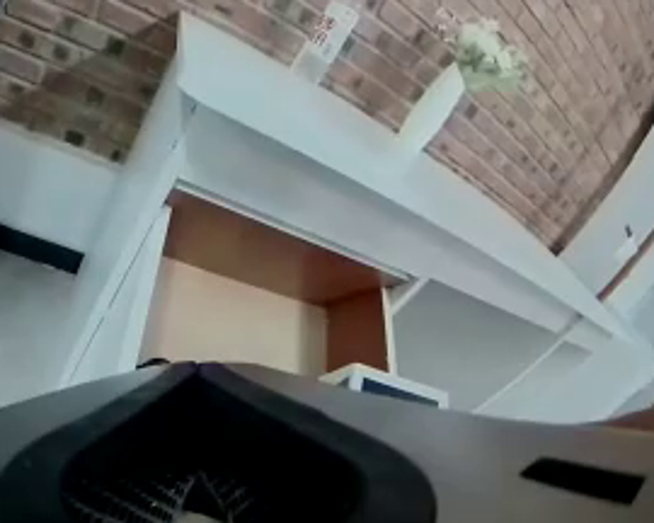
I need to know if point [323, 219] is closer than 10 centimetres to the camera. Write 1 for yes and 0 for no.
0
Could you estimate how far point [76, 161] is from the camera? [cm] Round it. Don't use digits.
Sixty-four centimetres
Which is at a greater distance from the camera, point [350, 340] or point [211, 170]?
Point [350, 340]
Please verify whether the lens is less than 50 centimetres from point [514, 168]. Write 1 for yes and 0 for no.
0
